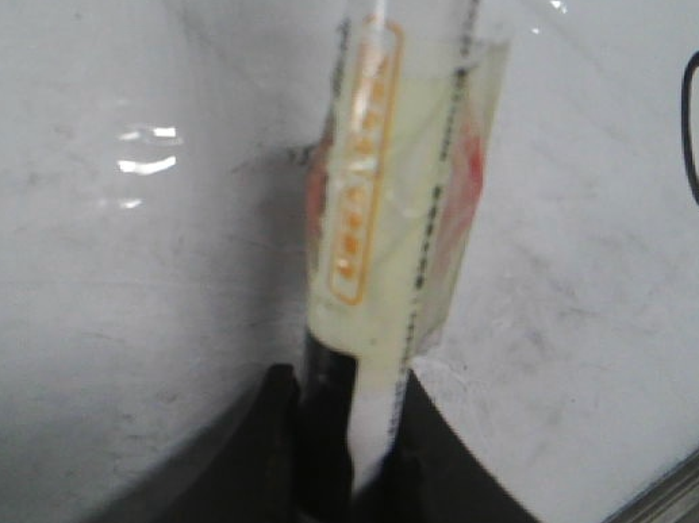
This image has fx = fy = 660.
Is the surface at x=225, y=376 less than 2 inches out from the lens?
No
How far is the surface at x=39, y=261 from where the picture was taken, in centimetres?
10.3 centimetres
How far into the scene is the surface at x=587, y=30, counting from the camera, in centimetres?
14.4 centimetres
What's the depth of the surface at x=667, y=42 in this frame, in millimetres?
156 millimetres
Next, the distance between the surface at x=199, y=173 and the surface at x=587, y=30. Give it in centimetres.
9.1 centimetres
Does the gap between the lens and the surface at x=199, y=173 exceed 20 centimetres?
No
